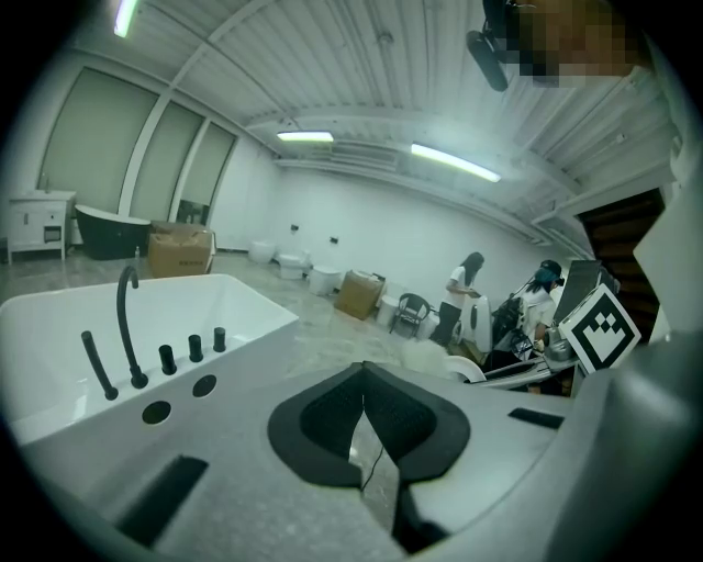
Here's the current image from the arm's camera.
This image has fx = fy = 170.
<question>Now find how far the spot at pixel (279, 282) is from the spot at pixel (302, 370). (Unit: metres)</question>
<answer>2.17</answer>
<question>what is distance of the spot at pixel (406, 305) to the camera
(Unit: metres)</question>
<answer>2.99</answer>
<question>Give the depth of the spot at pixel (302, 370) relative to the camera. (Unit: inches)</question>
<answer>50</answer>
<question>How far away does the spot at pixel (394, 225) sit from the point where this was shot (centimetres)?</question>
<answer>337</answer>
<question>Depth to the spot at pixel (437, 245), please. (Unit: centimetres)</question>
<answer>317</answer>
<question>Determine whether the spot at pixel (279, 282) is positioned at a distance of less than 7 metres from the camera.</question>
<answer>Yep.</answer>
